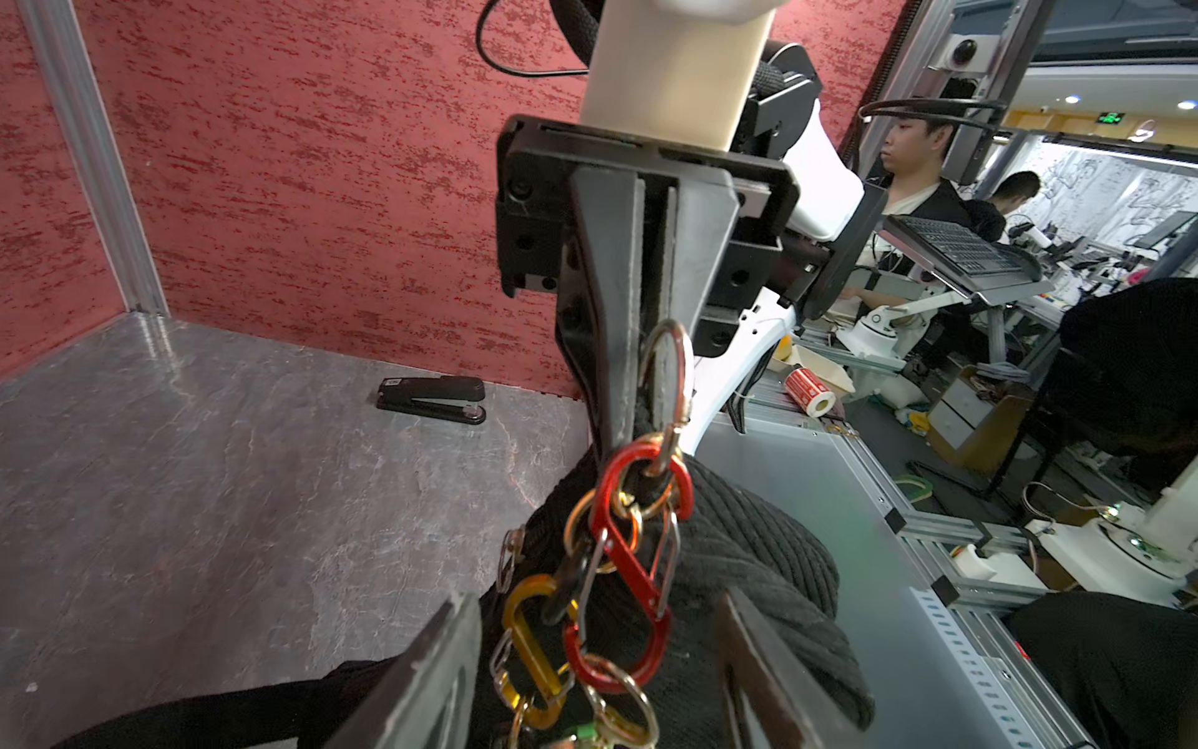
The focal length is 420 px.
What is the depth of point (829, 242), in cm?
39.1
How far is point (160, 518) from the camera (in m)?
0.419
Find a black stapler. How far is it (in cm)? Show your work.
Position in the image: (433, 399)
Opposite edges: (377, 393), (480, 401)
Apparent size = √((480 − 377)² + (401 − 393)²) = 103 px
True size ≈ 14.3 cm
Distance from the camera = focal length × true size / apparent size = 420 × 14.3 / 103 = 58.3 cm
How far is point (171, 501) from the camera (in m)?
0.435
